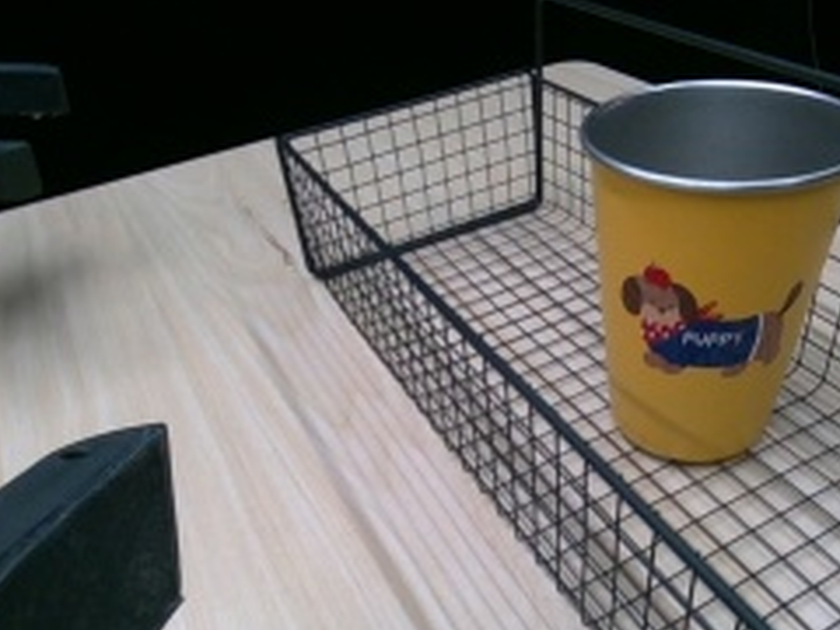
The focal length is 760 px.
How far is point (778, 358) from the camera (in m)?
0.25
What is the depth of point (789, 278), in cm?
22.1
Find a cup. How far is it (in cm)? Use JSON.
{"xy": [719, 264], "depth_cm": 21.5}
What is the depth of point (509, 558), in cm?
25.4
